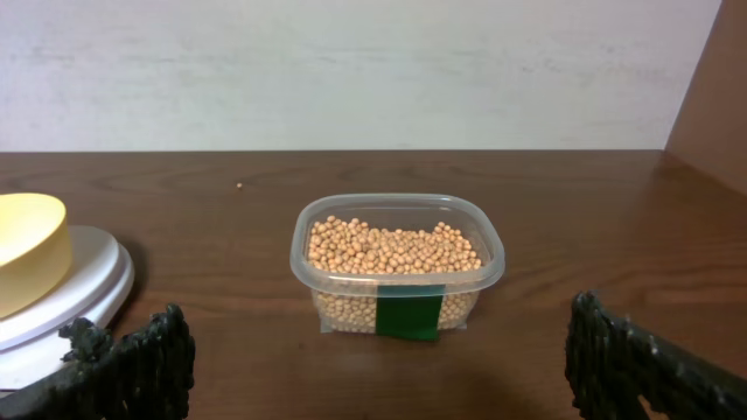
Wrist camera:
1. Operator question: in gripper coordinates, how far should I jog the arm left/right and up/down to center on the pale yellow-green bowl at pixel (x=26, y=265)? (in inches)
It's 9.1 in left and 2.7 in down in the gripper's frame.
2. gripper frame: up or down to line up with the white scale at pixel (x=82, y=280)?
In the gripper frame, pointing straight at the white scale at pixel (x=82, y=280) requires the gripper to move down.
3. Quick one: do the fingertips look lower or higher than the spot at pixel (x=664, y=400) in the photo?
In the photo, the fingertips appear higher than the spot at pixel (x=664, y=400).
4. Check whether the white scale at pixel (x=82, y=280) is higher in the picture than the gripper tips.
Yes.
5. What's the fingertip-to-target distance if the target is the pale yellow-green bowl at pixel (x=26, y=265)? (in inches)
10.9 in in a straight line.
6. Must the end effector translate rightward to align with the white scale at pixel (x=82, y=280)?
no
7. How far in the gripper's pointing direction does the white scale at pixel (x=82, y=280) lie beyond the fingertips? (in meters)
Close to 0.170 m.
